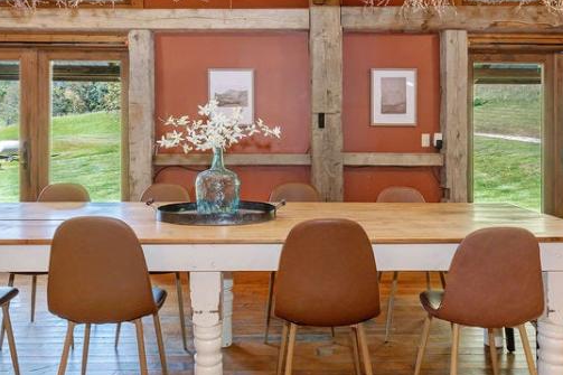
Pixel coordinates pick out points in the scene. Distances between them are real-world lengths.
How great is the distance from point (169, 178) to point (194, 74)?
1.03 meters

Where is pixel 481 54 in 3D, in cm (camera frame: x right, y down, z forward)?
(195, -132, 502)

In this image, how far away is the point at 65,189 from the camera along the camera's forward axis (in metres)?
3.63

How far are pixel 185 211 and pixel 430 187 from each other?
2819 millimetres

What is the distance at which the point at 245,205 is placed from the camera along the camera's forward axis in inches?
130

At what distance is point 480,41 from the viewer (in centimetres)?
483

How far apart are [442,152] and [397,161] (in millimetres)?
427

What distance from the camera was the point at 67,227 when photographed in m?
2.13

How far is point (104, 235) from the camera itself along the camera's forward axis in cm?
214

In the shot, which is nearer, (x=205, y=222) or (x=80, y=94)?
(x=205, y=222)

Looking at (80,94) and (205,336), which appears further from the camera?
(80,94)

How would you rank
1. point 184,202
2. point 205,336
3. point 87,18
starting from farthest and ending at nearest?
point 87,18
point 184,202
point 205,336

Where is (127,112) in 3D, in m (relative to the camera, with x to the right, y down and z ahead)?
(-1.53, -0.75, 4.90)

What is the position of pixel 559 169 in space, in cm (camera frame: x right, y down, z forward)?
(273, -20, 524)

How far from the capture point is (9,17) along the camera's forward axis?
4393 mm

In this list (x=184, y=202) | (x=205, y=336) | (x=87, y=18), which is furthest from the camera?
(x=87, y=18)

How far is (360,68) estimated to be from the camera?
4849 mm

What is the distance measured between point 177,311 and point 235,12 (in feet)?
8.61

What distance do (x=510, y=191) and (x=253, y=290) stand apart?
2.84m

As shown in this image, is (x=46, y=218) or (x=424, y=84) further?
(x=424, y=84)

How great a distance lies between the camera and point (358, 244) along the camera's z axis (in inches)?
87.3

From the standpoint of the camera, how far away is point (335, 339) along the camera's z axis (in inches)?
132

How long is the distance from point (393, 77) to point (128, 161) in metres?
2.69
